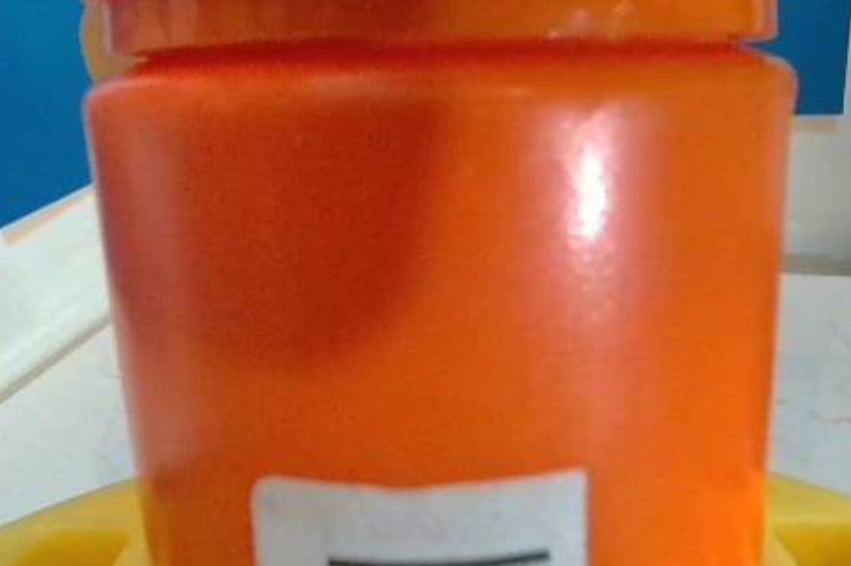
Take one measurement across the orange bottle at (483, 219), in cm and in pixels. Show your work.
Real size ≈ 5.2 cm
Opposite edges: (101, 219), (782, 219)
Size in pixels = 782 - 101 = 681 px
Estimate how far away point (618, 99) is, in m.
0.046
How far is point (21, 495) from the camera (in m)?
0.481
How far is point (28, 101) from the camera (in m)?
0.631
